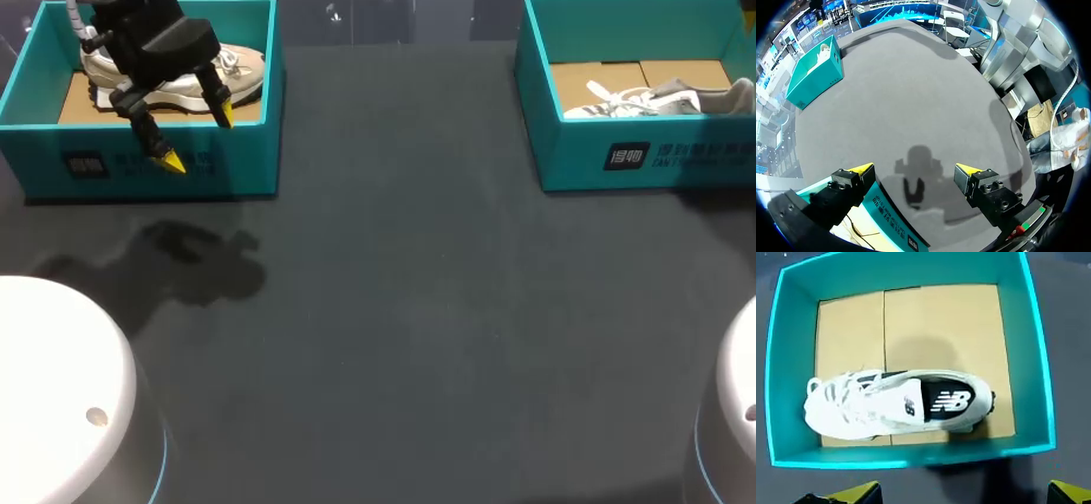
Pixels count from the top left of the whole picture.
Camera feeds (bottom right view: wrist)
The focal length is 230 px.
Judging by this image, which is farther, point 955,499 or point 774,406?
point 955,499

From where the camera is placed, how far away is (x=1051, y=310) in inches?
15.60

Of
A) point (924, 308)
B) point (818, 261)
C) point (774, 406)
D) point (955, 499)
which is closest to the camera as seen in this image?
point (774, 406)

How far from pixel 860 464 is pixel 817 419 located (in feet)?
0.43

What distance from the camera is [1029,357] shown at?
28.3 centimetres

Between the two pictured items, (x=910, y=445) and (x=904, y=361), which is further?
(x=904, y=361)

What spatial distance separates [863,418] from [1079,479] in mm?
405

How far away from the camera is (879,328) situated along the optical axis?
408 mm

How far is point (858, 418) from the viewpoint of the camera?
305mm

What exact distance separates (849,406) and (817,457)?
8.6cm

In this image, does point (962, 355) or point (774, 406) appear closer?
point (774, 406)

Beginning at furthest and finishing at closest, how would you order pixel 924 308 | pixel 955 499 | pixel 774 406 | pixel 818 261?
pixel 924 308
pixel 955 499
pixel 818 261
pixel 774 406

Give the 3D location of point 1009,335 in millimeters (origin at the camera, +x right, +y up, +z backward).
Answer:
(139, 73, -360)

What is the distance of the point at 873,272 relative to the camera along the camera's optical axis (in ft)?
1.16

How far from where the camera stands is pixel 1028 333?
280 mm

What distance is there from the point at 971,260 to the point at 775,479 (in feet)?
1.86

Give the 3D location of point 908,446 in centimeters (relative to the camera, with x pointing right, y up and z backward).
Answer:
(-2.5, -10.4, -34.6)

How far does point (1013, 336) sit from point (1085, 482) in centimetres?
32.3

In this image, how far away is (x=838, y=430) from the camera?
1.055 feet

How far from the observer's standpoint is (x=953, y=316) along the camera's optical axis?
0.40m

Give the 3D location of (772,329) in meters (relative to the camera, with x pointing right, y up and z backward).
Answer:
(-0.226, 0.076, -0.286)

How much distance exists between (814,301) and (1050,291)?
0.47 m

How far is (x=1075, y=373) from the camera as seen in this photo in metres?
0.37
